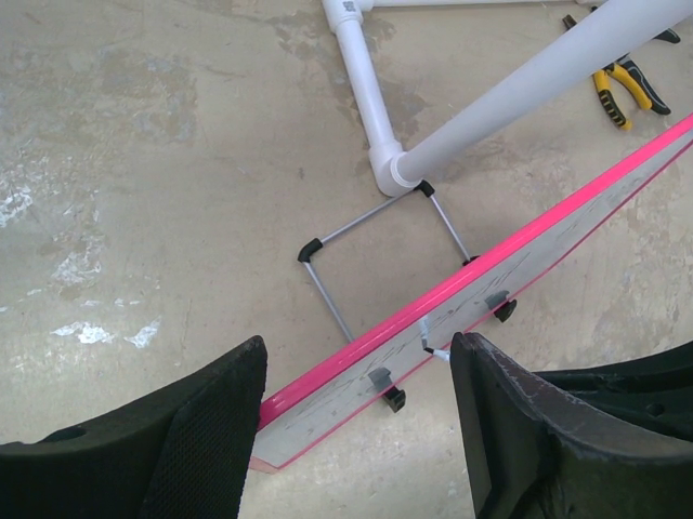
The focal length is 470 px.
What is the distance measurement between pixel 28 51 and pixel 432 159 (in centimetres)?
32.9

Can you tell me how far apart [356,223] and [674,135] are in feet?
0.943

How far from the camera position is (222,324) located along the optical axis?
1.329 feet

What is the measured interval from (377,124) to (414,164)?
7.3 cm

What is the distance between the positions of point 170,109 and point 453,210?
0.282 meters

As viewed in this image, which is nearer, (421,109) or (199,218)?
(199,218)

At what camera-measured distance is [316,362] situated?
0.424 meters

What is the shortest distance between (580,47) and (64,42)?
39.3cm

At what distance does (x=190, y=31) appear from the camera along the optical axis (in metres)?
0.428

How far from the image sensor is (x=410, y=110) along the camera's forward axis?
482 mm

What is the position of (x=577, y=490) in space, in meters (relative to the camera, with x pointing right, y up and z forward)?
(0.032, -0.032, 0.061)

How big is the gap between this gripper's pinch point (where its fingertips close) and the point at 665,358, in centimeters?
21.0

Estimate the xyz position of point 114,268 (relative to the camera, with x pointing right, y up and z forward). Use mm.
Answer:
(-183, -7, 388)

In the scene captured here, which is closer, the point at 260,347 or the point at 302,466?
the point at 260,347

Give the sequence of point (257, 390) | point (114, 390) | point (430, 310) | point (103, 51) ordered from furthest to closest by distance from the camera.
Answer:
point (103, 51)
point (114, 390)
point (430, 310)
point (257, 390)

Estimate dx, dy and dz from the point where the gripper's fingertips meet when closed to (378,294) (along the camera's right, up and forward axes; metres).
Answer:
(0.025, -0.008, 0.300)

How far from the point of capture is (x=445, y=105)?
0.496m

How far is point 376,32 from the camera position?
0.482 m

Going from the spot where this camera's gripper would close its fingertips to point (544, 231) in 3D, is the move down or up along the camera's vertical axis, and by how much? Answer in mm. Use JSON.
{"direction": "up", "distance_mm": 37}

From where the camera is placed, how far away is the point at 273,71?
0.445 metres

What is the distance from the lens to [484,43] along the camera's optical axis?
0.520 meters

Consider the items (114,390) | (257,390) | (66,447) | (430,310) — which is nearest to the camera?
(66,447)

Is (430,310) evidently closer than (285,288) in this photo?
Yes

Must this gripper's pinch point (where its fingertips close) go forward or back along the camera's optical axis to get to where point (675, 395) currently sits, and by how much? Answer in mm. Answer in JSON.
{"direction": "forward", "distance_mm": 84}

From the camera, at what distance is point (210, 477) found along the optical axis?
0.332 feet

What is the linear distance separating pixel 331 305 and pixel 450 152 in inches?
6.89

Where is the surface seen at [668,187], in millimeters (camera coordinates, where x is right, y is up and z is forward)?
(435, 98, 584)
